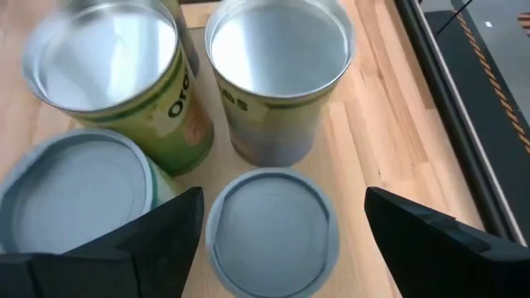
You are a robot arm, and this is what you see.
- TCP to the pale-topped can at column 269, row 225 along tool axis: 0.01 meters.
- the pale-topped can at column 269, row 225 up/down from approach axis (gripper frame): 0.02 meters down.
